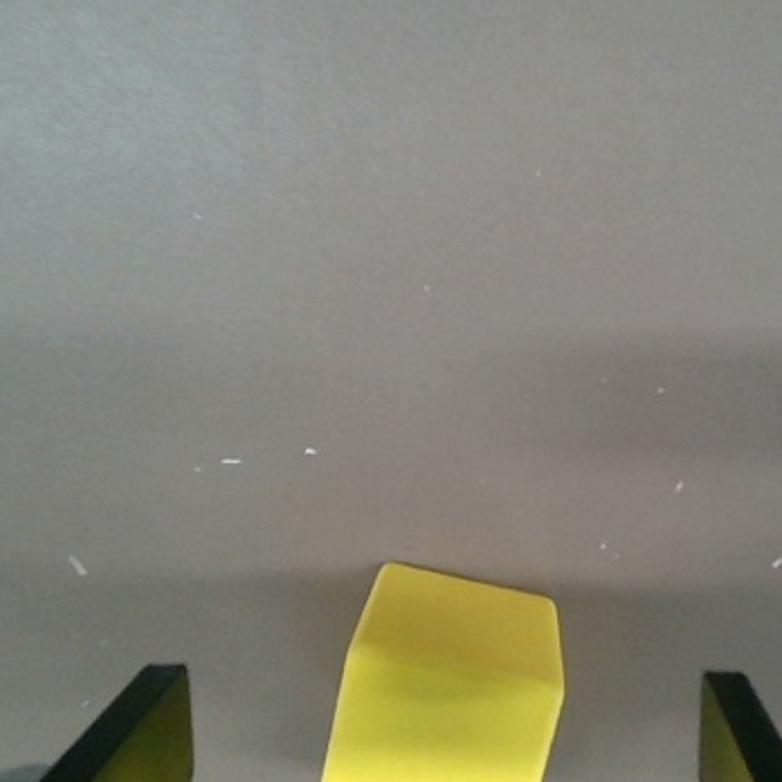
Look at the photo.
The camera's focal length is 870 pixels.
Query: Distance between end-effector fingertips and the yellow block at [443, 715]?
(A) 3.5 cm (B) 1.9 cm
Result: A
